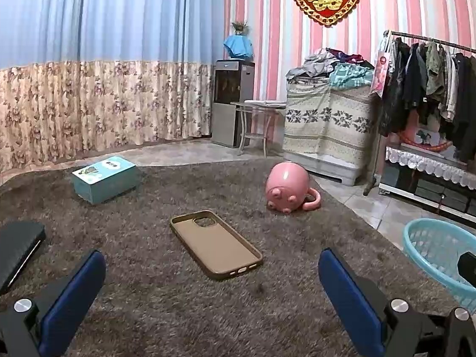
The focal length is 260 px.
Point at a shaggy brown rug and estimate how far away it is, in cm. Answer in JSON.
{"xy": [167, 331], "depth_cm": 20.6}
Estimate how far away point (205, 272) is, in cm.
28.8
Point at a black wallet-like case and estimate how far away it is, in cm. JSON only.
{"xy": [1, 258], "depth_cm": 24.5}
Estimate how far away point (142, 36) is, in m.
2.334
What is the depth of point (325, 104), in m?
1.926
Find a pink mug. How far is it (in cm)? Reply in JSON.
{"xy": [288, 187], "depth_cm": 42.0}
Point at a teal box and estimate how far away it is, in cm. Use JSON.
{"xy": [106, 179], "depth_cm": 43.2}
